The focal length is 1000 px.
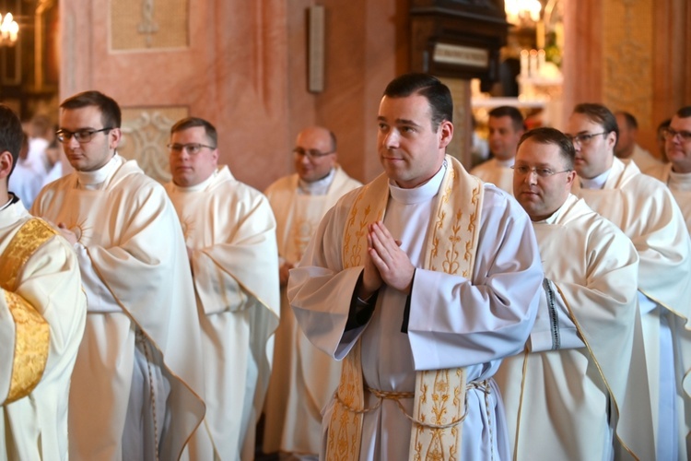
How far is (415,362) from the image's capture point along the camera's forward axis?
328 centimetres

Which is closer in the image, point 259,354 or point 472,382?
point 472,382

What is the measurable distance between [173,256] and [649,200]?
2691mm

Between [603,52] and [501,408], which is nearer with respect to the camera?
[501,408]

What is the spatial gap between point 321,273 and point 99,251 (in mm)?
1781

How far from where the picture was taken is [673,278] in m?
5.45

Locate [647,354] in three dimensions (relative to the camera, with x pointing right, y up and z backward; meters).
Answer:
(1.63, -0.67, -5.43)

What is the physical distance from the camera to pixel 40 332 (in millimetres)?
3297

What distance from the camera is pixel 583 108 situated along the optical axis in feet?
18.7

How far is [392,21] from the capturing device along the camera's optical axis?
7801 millimetres

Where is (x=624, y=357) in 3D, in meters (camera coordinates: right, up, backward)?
(1.32, -0.60, -4.77)

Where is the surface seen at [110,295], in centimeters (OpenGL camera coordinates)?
(-119, -33, -509)

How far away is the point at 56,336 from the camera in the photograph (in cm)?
338

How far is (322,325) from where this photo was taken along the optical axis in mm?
3496

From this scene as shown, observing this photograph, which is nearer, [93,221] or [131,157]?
[93,221]

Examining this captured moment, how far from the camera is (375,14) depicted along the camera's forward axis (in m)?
7.74

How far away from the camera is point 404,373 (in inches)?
136

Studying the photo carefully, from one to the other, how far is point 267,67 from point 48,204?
2649 mm

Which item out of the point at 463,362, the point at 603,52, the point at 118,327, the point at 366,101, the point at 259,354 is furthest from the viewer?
the point at 603,52

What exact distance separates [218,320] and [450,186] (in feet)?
9.14

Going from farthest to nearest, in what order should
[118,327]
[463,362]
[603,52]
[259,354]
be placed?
1. [603,52]
2. [259,354]
3. [118,327]
4. [463,362]

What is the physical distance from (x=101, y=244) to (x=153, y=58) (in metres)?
2.90

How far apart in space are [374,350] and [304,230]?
11.7ft
